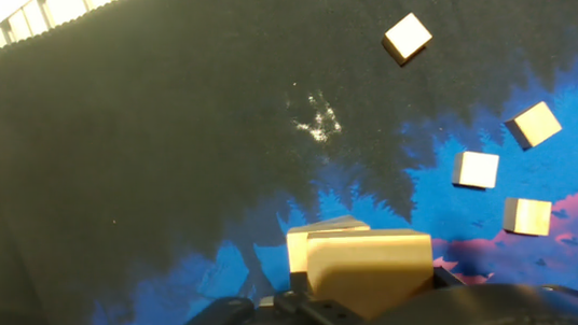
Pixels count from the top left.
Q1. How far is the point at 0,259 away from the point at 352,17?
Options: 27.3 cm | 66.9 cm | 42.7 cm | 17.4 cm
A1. 42.7 cm

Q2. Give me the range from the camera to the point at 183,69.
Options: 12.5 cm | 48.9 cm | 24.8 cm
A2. 48.9 cm

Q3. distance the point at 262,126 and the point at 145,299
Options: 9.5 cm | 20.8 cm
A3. 20.8 cm

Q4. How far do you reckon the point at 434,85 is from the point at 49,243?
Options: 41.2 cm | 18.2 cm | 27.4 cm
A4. 41.2 cm

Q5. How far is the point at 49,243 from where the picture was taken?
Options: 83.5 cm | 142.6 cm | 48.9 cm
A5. 48.9 cm

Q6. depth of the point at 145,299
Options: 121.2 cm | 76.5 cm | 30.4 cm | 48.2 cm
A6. 48.2 cm

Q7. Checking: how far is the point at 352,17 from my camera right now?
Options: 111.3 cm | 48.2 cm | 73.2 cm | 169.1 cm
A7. 48.2 cm

